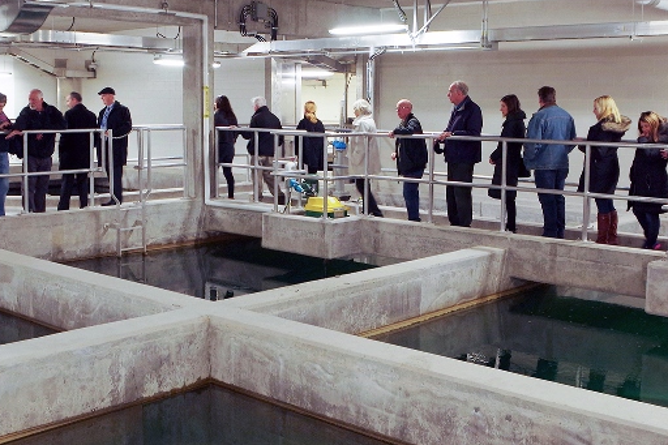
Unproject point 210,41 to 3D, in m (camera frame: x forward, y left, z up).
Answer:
(12.42, 1.83, 2.69)

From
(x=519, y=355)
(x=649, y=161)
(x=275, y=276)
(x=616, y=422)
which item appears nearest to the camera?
(x=616, y=422)

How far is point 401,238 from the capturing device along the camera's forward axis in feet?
32.2

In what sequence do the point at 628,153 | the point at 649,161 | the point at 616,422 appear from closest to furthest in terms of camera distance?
the point at 616,422 < the point at 649,161 < the point at 628,153

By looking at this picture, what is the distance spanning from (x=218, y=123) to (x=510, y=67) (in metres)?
5.97

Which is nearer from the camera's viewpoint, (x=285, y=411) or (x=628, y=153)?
(x=285, y=411)

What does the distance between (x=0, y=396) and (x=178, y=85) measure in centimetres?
1696

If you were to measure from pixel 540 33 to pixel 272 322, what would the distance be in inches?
302

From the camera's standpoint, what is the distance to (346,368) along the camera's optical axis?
5.32m

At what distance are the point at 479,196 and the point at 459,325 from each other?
8.28 m

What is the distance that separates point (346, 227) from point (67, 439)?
199 inches

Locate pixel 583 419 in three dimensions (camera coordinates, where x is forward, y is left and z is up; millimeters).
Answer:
(4366, -1257, -989)

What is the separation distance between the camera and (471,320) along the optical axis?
8.12m

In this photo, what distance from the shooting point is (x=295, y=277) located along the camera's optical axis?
9.98 meters

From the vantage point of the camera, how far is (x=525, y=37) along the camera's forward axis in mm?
11929

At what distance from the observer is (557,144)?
867cm

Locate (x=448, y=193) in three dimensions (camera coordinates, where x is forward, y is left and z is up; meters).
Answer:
(9.85, -1.32, 0.34)

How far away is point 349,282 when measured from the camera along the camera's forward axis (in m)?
7.19

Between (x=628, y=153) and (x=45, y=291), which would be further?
(x=628, y=153)

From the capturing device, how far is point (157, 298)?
663 cm

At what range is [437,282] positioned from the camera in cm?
811

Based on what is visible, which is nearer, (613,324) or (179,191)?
(613,324)

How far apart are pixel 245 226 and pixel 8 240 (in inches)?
124
